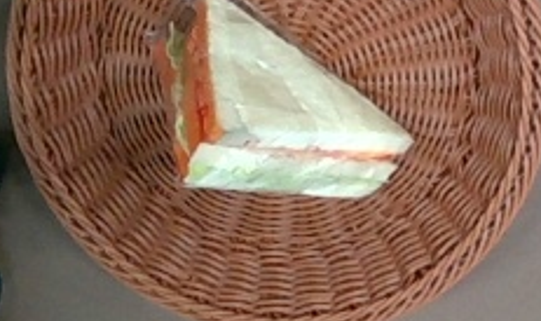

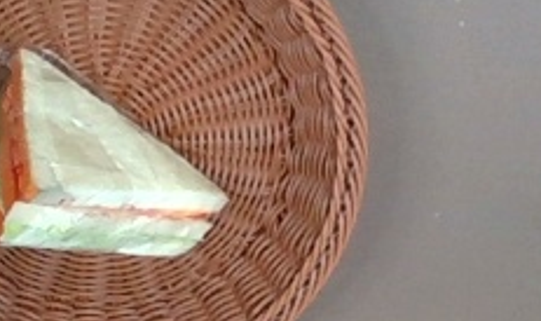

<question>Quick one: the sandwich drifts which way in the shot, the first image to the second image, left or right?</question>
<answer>left</answer>
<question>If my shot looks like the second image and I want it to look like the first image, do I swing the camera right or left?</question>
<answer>left</answer>
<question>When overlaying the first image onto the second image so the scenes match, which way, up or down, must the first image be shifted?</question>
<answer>down</answer>
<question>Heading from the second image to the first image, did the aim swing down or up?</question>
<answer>down</answer>
